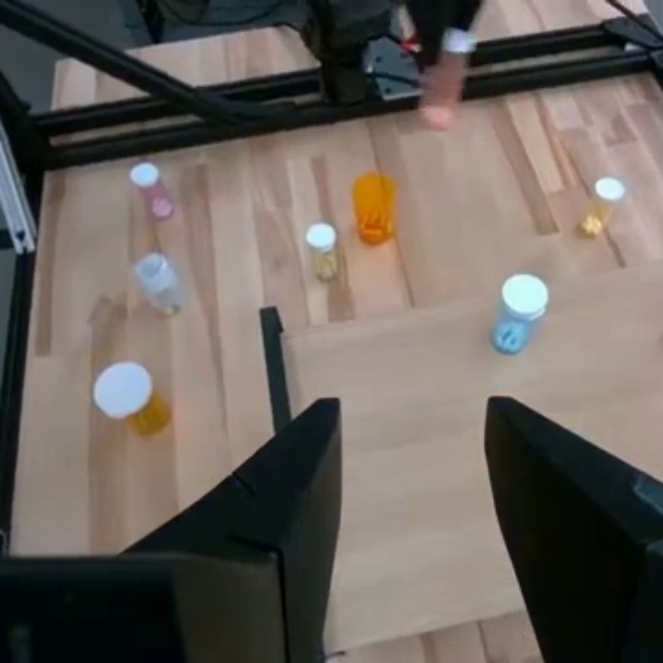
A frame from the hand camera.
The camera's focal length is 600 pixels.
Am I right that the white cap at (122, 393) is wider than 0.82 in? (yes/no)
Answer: yes
